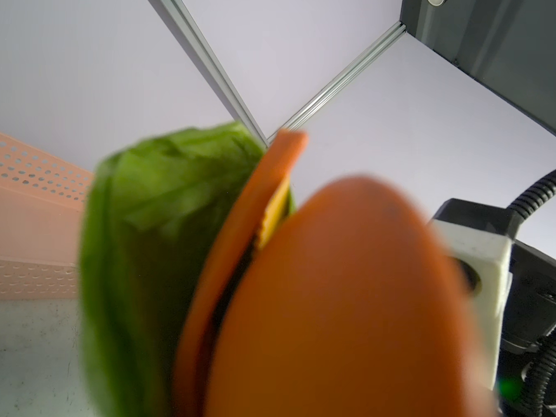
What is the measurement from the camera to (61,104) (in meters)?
0.49

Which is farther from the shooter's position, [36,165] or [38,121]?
[38,121]

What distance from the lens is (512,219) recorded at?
0.12 m

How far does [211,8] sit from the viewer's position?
53.0cm

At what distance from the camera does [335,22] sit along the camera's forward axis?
2.452 ft

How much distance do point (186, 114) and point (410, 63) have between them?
676mm

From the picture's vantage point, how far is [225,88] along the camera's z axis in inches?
26.11

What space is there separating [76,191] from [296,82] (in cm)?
61.4

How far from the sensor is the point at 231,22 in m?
0.57

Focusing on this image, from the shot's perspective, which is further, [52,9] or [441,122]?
[441,122]

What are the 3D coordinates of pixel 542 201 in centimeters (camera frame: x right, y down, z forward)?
(11.7, -0.2, 13.5)

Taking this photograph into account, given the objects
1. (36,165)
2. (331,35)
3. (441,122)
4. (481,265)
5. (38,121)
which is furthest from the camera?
(441,122)

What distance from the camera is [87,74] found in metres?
0.48

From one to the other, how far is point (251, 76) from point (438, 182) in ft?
1.84

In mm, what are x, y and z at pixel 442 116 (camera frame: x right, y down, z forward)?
(452, -238, 824)

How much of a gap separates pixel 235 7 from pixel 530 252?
0.60 meters

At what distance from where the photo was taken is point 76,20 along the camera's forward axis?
1.383ft

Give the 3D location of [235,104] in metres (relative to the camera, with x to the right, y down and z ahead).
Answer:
(-0.114, -0.249, 0.716)

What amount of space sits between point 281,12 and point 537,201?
0.65 meters

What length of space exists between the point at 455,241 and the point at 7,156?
539 mm

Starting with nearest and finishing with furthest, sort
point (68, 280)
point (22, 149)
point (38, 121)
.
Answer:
1. point (68, 280)
2. point (22, 149)
3. point (38, 121)

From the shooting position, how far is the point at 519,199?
0.445ft

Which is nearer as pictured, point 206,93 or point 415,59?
point 206,93
